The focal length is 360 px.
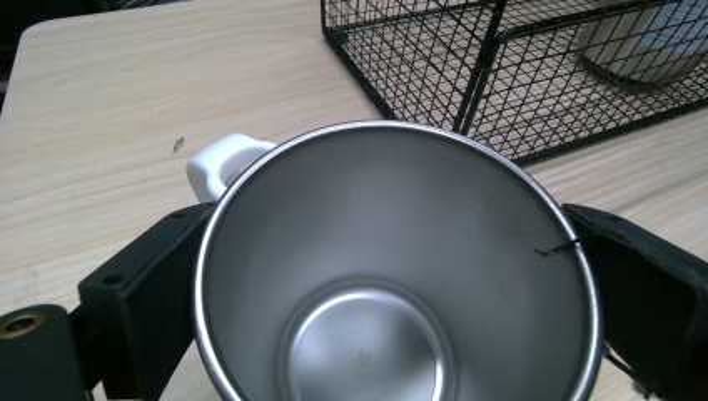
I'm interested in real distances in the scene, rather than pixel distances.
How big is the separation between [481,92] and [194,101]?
21.0 cm

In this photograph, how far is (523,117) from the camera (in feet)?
0.854

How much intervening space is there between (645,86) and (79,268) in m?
0.411

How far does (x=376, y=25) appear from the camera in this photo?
0.350 meters

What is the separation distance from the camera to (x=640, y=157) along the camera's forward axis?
250 mm

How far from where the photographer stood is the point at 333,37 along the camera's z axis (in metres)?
0.322

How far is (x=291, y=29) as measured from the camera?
1.130 feet

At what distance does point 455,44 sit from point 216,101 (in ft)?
0.716

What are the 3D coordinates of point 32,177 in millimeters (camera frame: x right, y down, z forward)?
(-197, -14, 221)

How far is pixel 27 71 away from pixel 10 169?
0.385 ft

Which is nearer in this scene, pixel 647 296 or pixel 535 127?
pixel 647 296

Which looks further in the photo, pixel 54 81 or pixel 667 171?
pixel 54 81

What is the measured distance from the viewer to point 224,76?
293 millimetres

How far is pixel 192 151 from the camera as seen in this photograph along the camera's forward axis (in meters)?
0.240

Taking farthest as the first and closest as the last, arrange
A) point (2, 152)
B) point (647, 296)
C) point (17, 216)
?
point (2, 152), point (17, 216), point (647, 296)

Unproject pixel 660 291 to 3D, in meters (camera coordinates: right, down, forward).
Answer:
(0.054, 0.016, 0.064)

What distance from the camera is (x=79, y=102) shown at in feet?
0.875

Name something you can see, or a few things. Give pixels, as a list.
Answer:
- white handle (219,161)
